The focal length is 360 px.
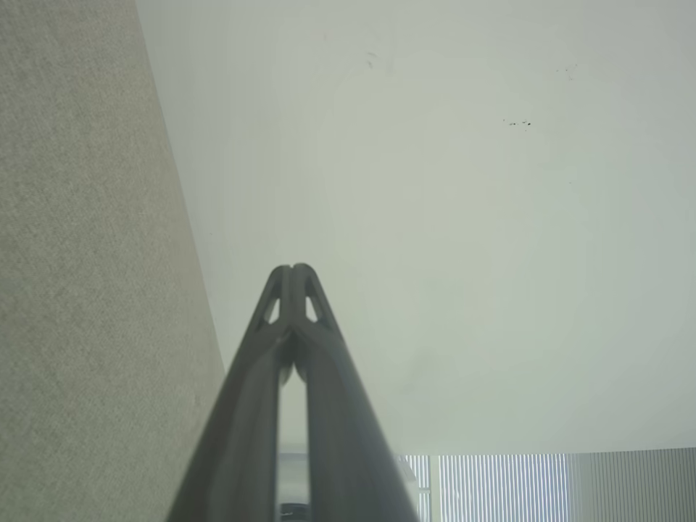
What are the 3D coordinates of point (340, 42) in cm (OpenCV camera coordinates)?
(-1.1, -31.6, 49.6)

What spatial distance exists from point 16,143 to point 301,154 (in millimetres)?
469

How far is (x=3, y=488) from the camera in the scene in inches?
5.59

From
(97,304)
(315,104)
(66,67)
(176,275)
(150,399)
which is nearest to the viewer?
(66,67)

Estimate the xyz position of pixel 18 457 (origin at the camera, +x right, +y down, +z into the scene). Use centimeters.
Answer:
(-16.0, 9.7, 15.1)

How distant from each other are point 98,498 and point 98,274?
0.15 metres

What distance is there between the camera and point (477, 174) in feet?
2.09

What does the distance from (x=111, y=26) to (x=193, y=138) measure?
351 millimetres

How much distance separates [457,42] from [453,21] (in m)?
0.03

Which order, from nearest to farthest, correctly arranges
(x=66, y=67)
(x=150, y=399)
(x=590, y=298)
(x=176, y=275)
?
(x=66, y=67), (x=150, y=399), (x=176, y=275), (x=590, y=298)

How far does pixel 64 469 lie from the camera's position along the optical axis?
0.596 ft

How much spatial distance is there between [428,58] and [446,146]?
14.4 cm

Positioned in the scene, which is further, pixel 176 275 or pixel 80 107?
pixel 176 275

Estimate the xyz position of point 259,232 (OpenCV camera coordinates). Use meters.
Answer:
(-0.173, -0.056, 0.673)

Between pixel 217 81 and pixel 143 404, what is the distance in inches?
18.08

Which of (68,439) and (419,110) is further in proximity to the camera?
(419,110)

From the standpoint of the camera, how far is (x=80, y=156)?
0.615 ft

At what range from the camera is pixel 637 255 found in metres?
0.74

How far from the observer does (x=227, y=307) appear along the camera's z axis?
30.98 inches

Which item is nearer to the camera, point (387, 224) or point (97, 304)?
point (97, 304)

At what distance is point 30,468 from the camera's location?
6.22 inches

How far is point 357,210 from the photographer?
66.4 cm

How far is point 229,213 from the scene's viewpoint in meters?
0.64
